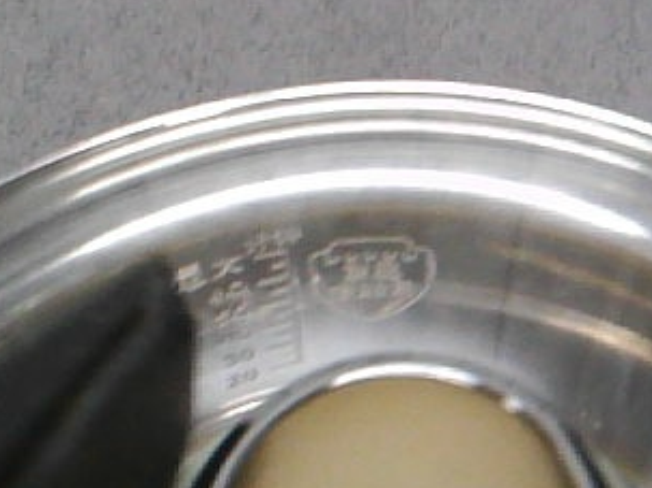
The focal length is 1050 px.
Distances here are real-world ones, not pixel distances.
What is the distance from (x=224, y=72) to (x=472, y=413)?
0.305m

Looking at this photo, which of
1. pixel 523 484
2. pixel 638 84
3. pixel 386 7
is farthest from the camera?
pixel 386 7

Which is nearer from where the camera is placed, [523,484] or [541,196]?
[523,484]

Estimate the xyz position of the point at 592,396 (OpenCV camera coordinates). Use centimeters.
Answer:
(5.6, 3.2, 22.4)

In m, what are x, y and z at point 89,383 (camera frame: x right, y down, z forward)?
(-0.019, 0.011, 0.094)

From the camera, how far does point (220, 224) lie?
0.722 feet

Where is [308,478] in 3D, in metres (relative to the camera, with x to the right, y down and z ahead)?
(-0.002, 0.028, 0.135)

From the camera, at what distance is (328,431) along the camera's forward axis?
139 mm

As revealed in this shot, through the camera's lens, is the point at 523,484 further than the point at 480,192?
No

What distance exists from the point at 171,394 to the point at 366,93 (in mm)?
129

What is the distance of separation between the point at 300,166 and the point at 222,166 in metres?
0.016

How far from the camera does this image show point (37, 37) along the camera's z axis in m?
0.441

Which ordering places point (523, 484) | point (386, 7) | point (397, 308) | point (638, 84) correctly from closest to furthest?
point (523, 484) < point (397, 308) < point (638, 84) < point (386, 7)

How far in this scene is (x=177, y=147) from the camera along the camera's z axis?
217 mm

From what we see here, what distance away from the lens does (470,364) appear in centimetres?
23.6

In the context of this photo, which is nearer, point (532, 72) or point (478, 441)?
point (478, 441)

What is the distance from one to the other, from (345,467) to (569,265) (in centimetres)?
9.6

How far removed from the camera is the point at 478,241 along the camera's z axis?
221 mm

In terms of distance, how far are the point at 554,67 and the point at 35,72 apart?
0.207 m

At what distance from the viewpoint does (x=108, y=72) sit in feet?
1.404

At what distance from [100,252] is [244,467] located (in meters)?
0.085

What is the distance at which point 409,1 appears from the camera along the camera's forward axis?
0.449 m

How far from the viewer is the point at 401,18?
44.3cm
